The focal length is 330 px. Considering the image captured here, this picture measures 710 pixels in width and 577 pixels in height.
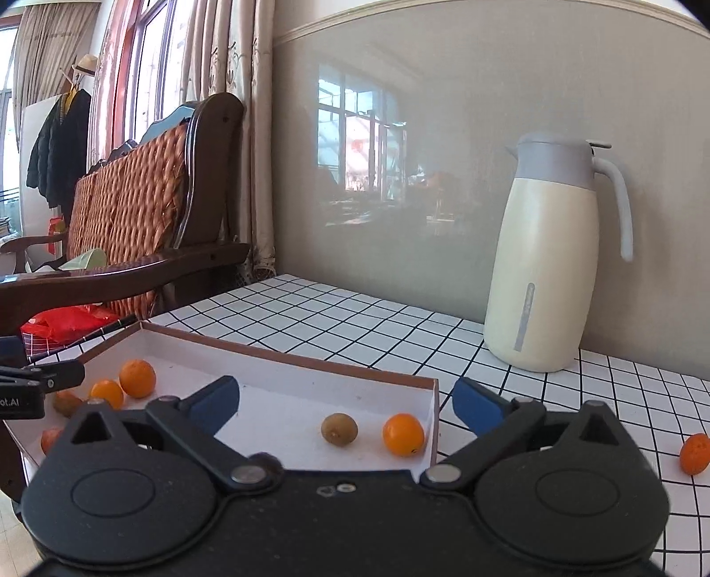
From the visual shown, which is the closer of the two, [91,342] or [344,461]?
[344,461]

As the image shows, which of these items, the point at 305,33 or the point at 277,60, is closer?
the point at 305,33

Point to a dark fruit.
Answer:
(265, 460)

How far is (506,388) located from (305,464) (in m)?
0.221

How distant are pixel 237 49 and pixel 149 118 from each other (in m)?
1.370

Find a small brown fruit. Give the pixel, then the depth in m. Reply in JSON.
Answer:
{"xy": [338, 428], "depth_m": 0.236}

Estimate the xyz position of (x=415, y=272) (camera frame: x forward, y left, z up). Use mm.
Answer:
(556, -116, 51)

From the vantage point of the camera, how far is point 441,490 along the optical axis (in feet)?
0.174

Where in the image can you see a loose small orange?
(694, 453)

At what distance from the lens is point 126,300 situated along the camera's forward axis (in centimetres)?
70.5

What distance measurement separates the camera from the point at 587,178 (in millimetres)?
269

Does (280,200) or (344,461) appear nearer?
(344,461)

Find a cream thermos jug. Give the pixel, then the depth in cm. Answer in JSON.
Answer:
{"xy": [547, 257], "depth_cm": 30.2}

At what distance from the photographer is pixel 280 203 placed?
69.8 cm

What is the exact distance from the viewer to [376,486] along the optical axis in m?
0.055

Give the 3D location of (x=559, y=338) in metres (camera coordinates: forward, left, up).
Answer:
(0.318, -0.240, -0.041)

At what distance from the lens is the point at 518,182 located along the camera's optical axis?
12.74 inches

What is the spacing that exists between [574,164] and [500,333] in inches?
8.42

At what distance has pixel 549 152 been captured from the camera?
0.277 m

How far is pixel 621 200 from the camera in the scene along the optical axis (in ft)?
0.823

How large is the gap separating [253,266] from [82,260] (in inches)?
24.47
